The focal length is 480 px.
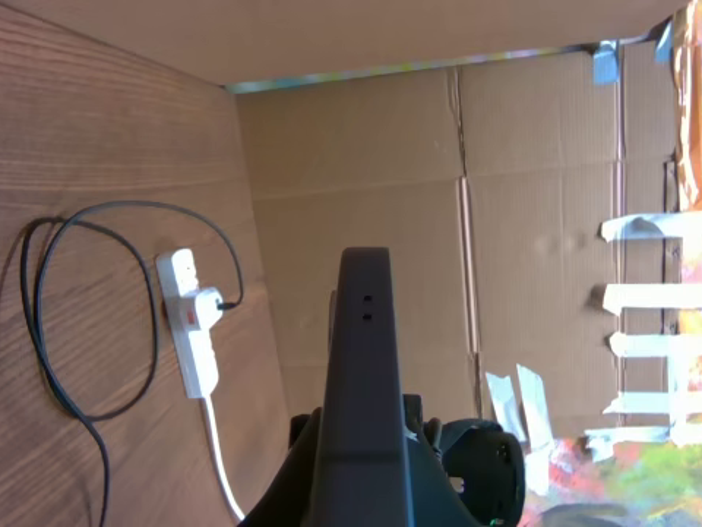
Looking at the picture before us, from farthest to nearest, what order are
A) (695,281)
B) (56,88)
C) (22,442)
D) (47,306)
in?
(695,281) > (56,88) > (47,306) > (22,442)

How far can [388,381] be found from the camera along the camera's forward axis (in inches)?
3.32

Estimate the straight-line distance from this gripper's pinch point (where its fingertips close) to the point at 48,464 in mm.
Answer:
449

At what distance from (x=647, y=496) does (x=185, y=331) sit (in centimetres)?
108.7

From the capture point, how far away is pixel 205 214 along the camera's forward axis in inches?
30.97

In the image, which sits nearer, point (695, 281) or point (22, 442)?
point (22, 442)

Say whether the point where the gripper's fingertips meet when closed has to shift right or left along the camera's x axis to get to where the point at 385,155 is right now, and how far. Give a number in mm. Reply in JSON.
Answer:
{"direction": "right", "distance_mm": 67}

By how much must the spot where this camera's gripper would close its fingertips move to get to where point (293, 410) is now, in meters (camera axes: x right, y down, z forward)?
(-0.136, 0.306, 1.010)

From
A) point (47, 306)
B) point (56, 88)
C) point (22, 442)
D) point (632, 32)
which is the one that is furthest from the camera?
point (632, 32)

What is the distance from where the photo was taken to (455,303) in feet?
3.29

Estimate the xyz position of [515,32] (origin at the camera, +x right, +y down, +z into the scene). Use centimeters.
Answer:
(25.7, -35.9, 72.7)

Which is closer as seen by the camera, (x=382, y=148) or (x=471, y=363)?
(x=382, y=148)

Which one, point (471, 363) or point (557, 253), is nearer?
point (557, 253)

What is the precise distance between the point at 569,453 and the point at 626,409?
0.524ft

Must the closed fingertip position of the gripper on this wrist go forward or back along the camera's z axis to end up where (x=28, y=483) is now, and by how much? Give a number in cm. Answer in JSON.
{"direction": "forward", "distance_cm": 30.6}

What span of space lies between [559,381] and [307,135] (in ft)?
2.46

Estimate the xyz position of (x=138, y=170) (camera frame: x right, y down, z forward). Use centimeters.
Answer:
(-26.6, -11.6, 60.4)

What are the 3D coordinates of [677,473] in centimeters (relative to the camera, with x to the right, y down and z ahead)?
(73.9, 47.5, 103.1)

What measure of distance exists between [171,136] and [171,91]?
0.229ft

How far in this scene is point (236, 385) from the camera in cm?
83.7

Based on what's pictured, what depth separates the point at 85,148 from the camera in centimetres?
51.4

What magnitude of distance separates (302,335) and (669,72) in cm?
90.4

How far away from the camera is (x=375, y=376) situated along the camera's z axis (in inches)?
3.35

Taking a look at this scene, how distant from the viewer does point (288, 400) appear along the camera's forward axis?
1100 millimetres

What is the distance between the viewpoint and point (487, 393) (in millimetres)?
1036

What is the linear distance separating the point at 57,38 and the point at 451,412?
0.95m

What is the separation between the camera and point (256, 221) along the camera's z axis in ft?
3.35
